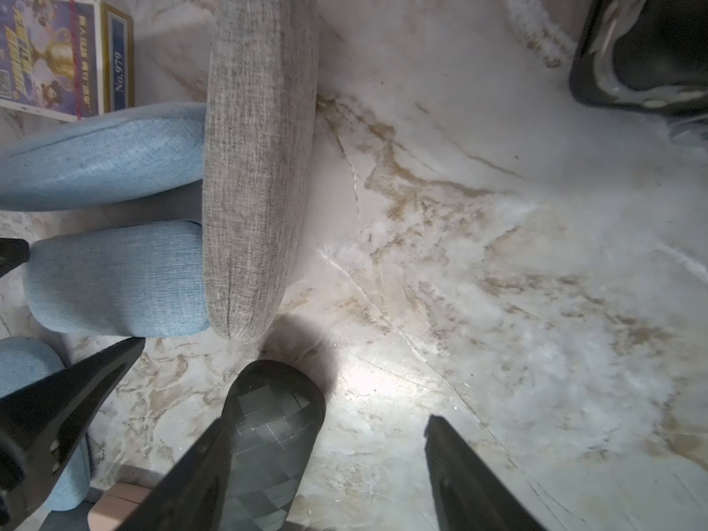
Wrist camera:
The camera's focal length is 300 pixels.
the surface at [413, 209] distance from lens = 15.9cm
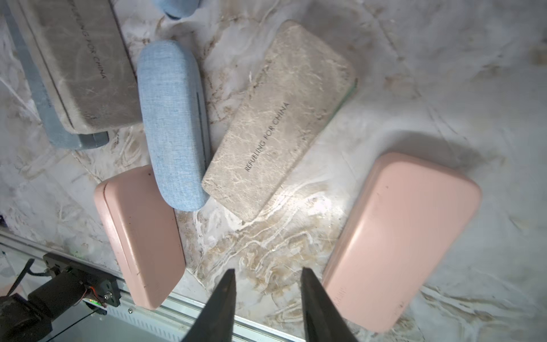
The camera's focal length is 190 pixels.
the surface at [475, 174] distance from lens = 15.5cm
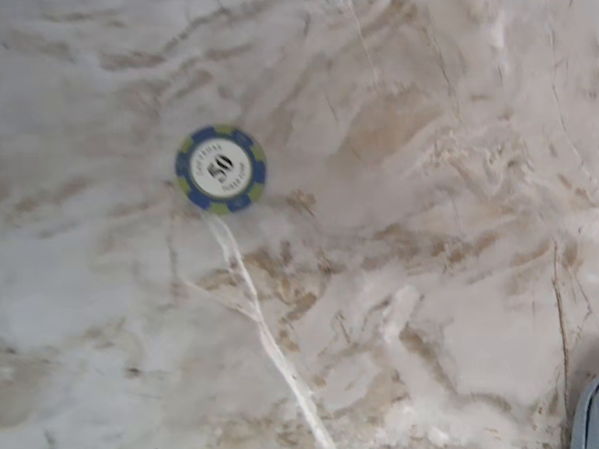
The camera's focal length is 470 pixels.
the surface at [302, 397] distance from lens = 22.0cm
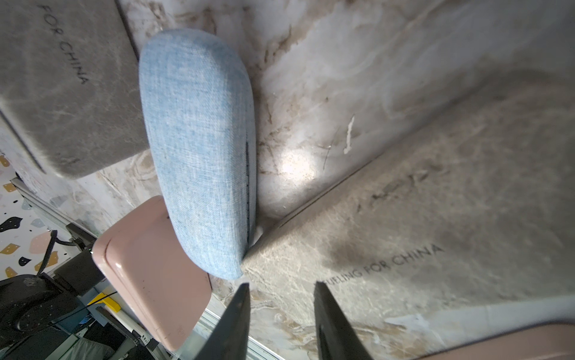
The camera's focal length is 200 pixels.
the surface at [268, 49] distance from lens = 9.8cm
